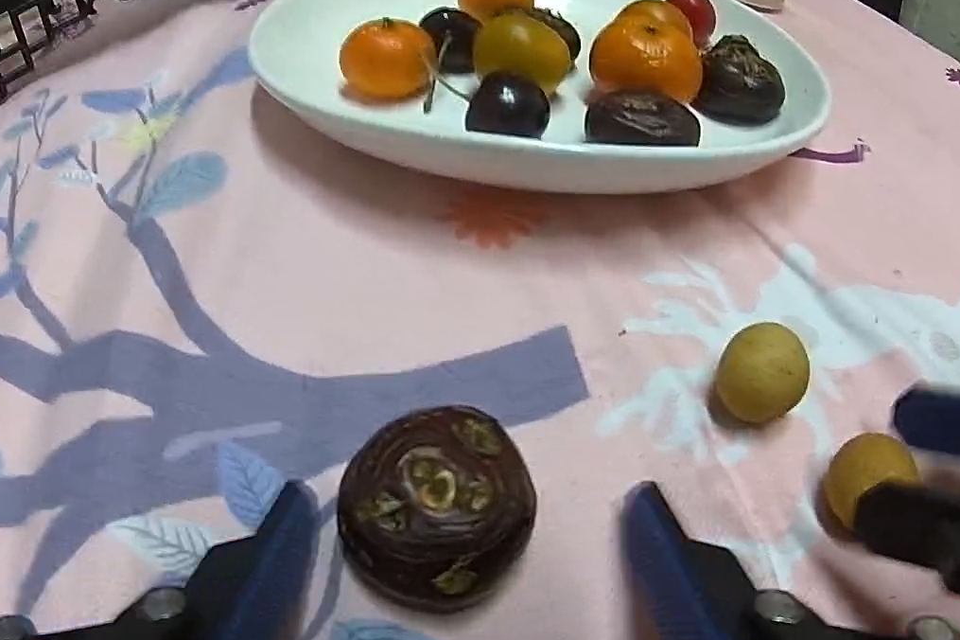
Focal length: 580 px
- the round dark wrinkled fruit at (434, 498) physical width: 3.9 cm
- farthest of the round dark wrinkled fruit at (434, 498) and the red tomato: the red tomato
- depth order the orange at (639, 53) vs the white plate - farther: the white plate
